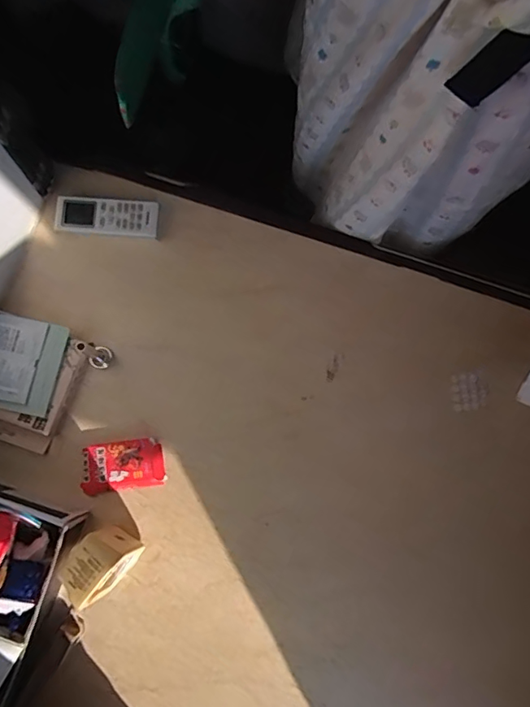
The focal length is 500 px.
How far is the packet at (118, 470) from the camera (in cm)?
57.6
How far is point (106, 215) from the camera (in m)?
0.614
